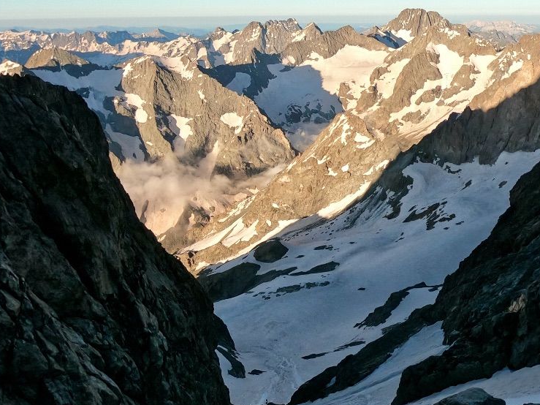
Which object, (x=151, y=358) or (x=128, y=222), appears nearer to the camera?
(x=151, y=358)

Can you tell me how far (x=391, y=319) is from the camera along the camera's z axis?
6298 centimetres

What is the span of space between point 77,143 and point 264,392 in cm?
3207

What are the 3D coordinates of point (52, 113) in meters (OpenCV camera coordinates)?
(-10.05, -4.12, 28.36)

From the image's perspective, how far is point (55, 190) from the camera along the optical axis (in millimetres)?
26770

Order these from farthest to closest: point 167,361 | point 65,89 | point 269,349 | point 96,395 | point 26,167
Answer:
point 269,349 > point 65,89 > point 167,361 > point 26,167 > point 96,395

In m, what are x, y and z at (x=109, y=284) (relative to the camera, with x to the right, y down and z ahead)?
(-7.42, 3.86, 27.94)

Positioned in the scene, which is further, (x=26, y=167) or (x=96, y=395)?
(x=26, y=167)

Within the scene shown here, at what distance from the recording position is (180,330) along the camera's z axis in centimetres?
3669

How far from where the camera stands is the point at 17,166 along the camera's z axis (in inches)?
1002

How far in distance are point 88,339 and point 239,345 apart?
46.9 m

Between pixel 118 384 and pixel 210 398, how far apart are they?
47.3ft

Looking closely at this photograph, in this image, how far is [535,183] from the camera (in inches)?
1906

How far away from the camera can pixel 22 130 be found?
1034 inches

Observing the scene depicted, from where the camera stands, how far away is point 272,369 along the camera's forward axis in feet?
199

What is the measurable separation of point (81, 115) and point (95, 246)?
51.8 ft

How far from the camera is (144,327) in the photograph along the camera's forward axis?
1168 inches

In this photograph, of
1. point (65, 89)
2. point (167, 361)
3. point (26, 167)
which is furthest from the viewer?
point (65, 89)

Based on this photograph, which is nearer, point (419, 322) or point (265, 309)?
point (419, 322)

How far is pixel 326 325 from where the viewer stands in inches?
2906

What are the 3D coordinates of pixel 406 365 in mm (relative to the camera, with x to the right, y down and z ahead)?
(8900, 10603, 36714)

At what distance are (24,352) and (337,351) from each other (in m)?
47.1

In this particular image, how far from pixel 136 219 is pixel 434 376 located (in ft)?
66.6
